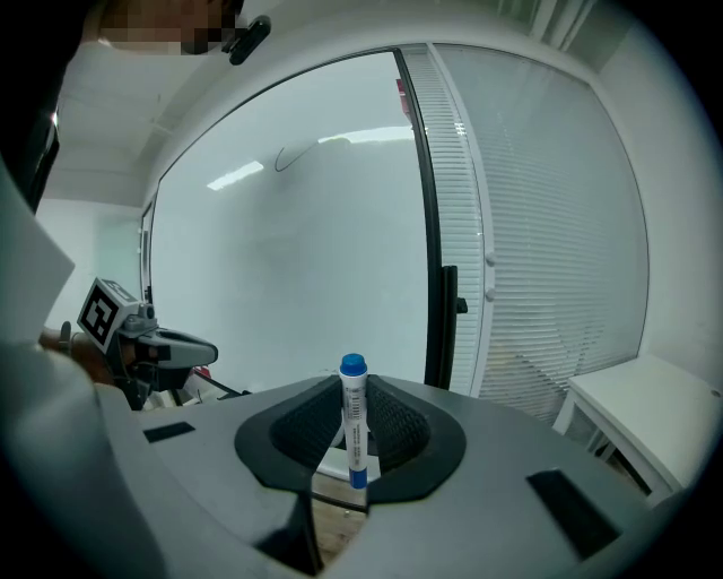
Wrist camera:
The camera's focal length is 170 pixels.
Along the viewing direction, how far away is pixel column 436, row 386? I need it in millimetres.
Pixel column 436, row 386 sits about 238 mm away.
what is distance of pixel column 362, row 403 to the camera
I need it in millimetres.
Approximately 99 mm.
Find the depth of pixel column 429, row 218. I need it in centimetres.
Roughly 23.0 cm.
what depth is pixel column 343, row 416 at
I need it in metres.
It's roughly 0.100 m from the lens.
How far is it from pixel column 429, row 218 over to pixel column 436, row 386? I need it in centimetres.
approx 25.9 cm
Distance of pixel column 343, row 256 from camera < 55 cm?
Yes
